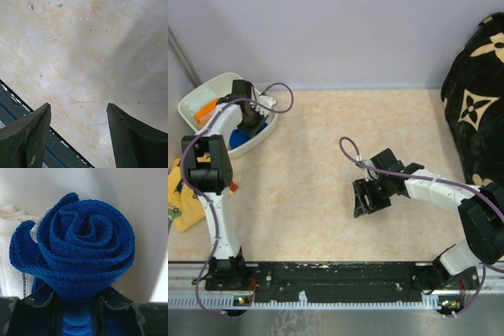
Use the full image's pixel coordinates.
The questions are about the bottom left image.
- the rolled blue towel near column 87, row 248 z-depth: 3.5 in.
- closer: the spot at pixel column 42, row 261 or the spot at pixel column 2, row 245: The spot at pixel column 42, row 261.
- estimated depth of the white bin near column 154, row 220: 5.4 in.
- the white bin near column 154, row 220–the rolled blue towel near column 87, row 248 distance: 3.2 in.
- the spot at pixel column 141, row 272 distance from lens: 6.6 in.
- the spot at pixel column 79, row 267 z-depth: 3.3 in.
